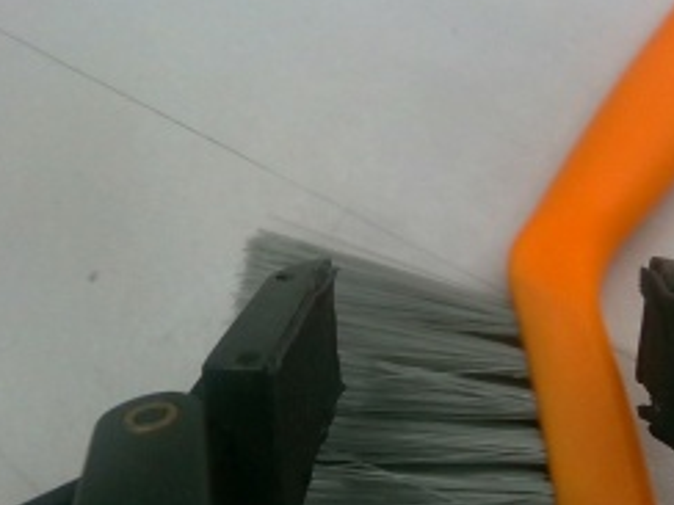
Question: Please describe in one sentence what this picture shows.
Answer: The picture shows a close view of a brush with grey bristles and an orange handle lying on a pale surface, with the dark jaws of a gripper in the foreground.

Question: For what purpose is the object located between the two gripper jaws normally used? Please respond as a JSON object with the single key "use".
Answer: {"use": "sweeping up dust and debris"}

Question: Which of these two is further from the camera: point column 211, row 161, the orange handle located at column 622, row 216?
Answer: point column 211, row 161

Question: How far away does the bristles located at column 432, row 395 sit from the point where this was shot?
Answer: approximately 10.9 centimetres

